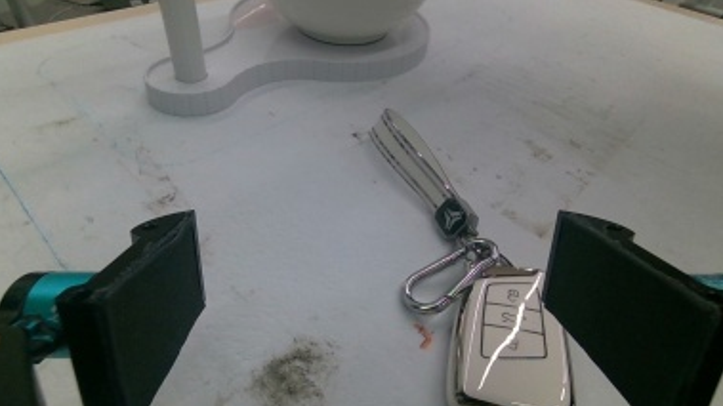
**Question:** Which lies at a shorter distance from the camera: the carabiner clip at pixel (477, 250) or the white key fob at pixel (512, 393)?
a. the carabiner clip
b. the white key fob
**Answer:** b. the white key fob

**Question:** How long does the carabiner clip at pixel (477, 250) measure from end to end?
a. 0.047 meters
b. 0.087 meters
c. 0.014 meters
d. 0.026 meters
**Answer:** a. 0.047 meters

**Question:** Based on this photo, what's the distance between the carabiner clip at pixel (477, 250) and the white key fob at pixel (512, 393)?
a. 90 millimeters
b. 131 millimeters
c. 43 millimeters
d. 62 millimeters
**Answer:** d. 62 millimeters

